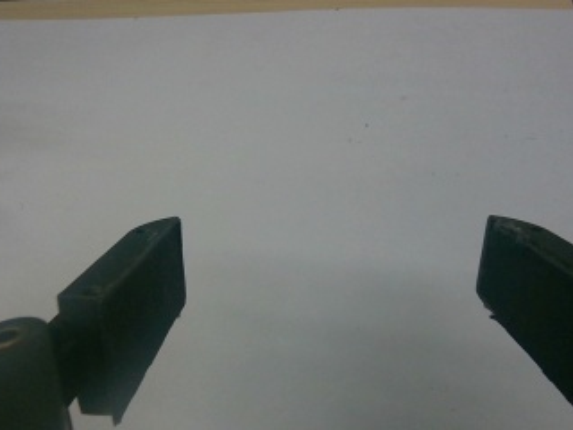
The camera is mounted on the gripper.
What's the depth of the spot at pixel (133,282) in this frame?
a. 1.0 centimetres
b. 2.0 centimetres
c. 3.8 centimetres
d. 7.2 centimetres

d.

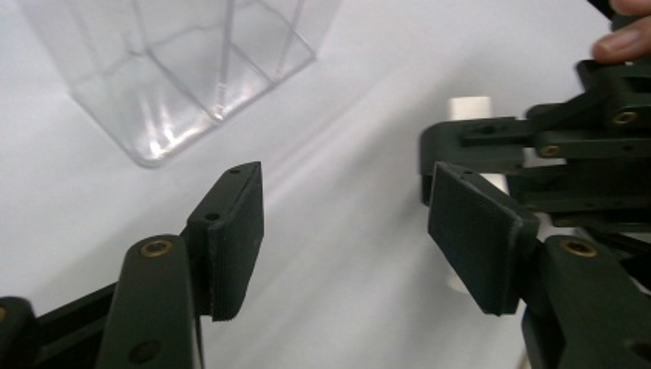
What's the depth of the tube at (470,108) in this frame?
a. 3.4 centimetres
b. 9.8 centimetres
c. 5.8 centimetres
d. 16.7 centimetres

d.

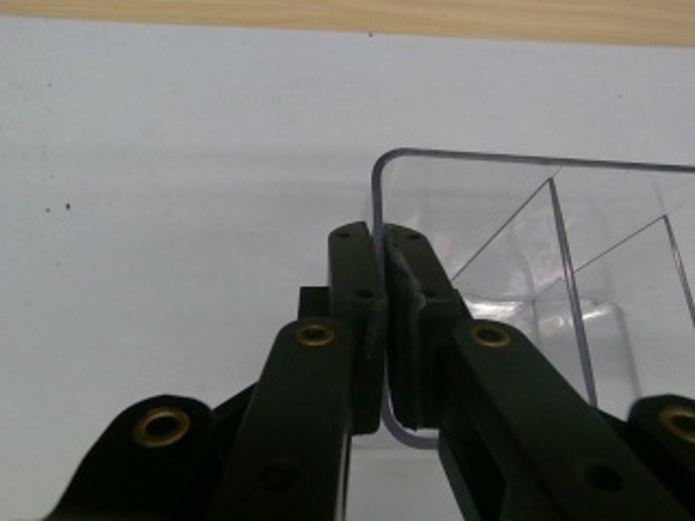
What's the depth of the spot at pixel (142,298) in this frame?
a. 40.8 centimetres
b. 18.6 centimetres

b.

